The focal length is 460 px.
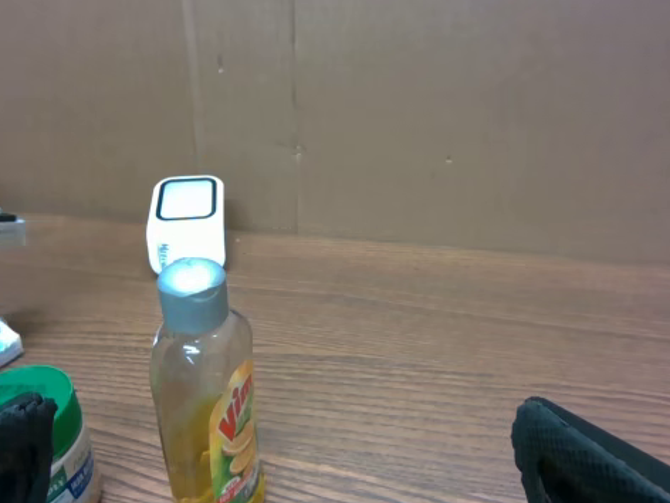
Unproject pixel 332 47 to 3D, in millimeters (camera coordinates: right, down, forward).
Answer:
(-3, -241, 544)

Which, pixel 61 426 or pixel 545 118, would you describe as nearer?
pixel 61 426

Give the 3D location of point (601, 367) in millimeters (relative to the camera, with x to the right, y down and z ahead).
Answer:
(225, 98, 410)

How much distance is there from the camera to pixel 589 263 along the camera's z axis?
592 millimetres

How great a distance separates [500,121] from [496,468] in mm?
383

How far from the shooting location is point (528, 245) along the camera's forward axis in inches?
23.68

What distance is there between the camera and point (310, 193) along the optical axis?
631 mm

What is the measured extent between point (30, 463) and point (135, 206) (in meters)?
0.68

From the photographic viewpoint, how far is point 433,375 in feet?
1.29

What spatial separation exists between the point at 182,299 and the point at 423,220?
461 millimetres

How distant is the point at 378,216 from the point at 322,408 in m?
0.33

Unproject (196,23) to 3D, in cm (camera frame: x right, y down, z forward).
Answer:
(-17.4, -28.7, 56.2)

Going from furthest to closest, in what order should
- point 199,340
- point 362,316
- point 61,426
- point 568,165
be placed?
point 568,165, point 362,316, point 61,426, point 199,340

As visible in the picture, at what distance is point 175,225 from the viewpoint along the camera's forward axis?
1.716 feet

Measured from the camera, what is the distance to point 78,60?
2.013 ft

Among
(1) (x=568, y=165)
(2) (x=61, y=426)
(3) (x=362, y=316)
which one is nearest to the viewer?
(2) (x=61, y=426)

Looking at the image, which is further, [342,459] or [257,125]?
[257,125]

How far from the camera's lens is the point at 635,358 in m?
0.42

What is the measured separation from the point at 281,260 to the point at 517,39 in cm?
36.4

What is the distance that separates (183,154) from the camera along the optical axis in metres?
0.64

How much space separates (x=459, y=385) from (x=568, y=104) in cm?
34.1

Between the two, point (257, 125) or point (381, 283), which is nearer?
point (381, 283)

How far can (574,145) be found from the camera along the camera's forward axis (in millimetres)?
541
